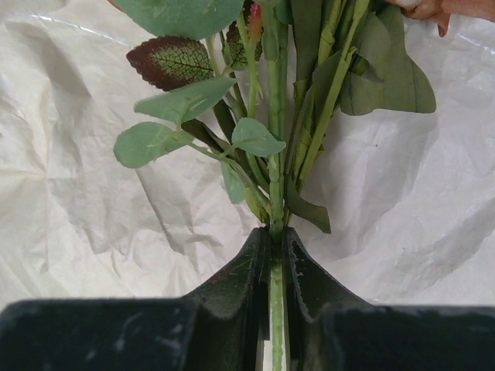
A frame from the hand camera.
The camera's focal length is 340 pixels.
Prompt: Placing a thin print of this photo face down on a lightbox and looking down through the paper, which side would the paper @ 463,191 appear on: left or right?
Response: Left.

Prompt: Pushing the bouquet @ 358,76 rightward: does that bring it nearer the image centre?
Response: No.

